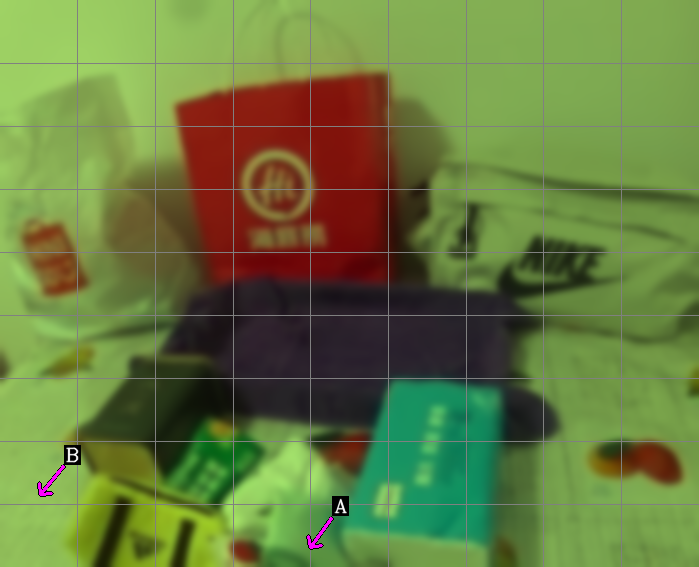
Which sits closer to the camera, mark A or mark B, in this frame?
Mark A.
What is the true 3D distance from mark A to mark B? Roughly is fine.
30 cm.
